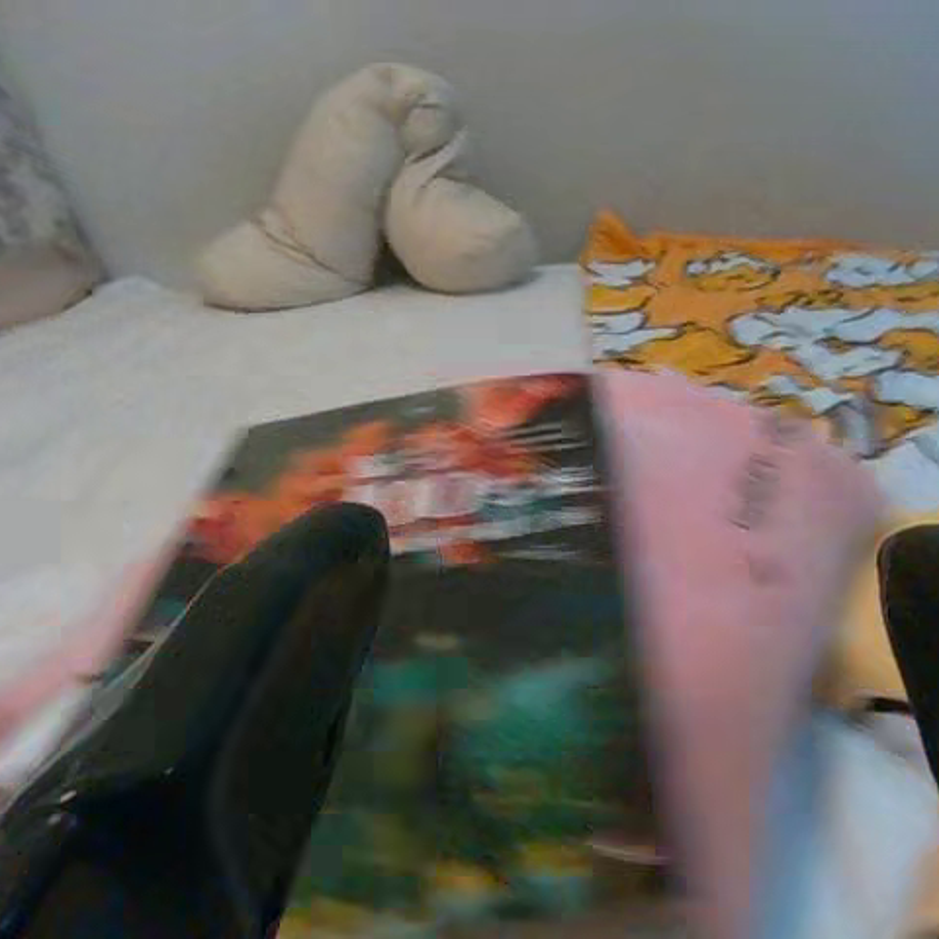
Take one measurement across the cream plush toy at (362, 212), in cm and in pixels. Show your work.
True size ≈ 27.5 cm
Edge pixels: (350, 77), (369, 287)
Size in the image = √((369 - 350)² + (287 - 77)²) = 211 px
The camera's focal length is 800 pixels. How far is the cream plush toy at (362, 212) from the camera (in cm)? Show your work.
Distance = focal length · true size / size in the image = 800 · 27.5 / 211 = 104.3 cm
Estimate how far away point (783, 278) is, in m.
1.043
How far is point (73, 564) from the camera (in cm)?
50.3
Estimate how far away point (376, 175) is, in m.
1.063
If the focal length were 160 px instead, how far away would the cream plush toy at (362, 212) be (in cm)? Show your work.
Distance = focal length · true size / size in the image = 160 · 27.5 / 211 = 20.9 cm
